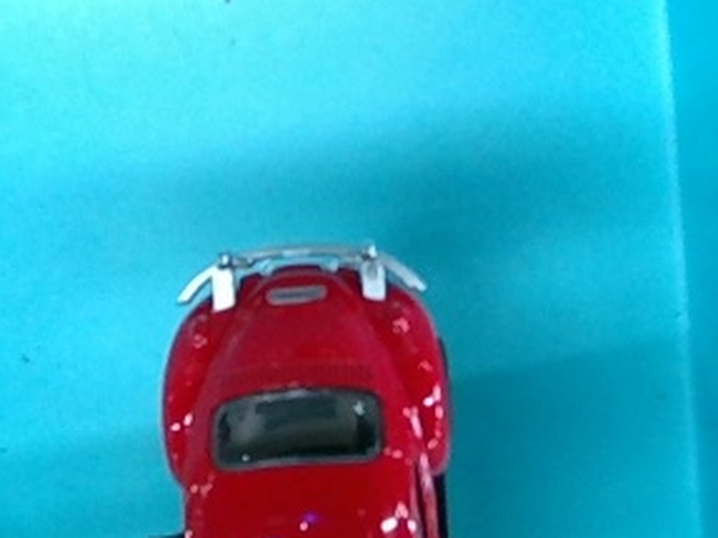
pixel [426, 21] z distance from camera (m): 0.243
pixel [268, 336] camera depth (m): 0.152
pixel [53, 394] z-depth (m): 0.260
